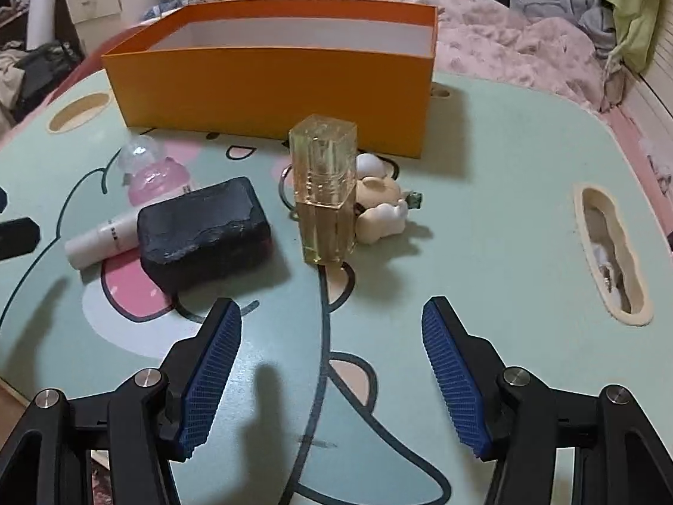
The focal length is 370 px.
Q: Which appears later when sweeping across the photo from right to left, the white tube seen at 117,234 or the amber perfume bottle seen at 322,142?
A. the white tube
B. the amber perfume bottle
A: A
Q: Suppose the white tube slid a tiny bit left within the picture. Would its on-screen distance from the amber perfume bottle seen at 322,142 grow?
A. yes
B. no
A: A
